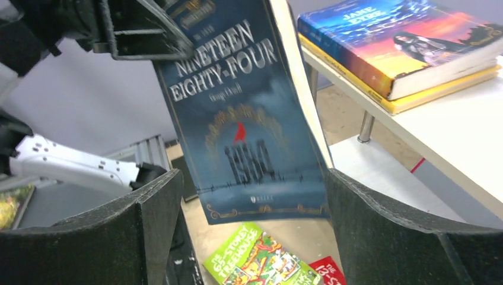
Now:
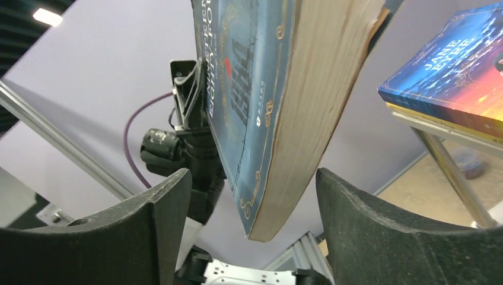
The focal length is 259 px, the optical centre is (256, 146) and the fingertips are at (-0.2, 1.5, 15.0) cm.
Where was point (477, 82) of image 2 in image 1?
[378, 44]
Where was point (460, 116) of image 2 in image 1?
[359, 63]
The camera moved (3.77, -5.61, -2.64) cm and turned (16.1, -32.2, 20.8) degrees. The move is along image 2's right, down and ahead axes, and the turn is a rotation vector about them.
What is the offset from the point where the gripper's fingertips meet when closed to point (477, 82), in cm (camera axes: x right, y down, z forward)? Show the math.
In image 1: (378, 44)
Lens distortion: small
Corrected for the turn = (378, 44) rotated by (-16.1, 32.2, -20.8) degrees = (550, 9)
Parallax in x = 550 − 477 = 73 px
Pixels from centre = 550 − 256 = 294 px
Depth = (focal length × move right − pixels from centre × move ahead) ÷ parallax = (259 × 3.77 − 294 × (-2.64)) ÷ 73 = (976.43 − (-776.16)) ÷ 73 = 1752.59 ÷ 73 = 24.0 cm
Right of the camera ≈ 20.8 cm
Down from the camera ≈ -6.1 cm
Offset = (right, down, depth) − fingertips = (20.8, -6.1, 24.0) − (-0.2, 1.5, 15.0) = (21.0, -7.6, 9.0) cm
Is that point where the fingertips would close? no
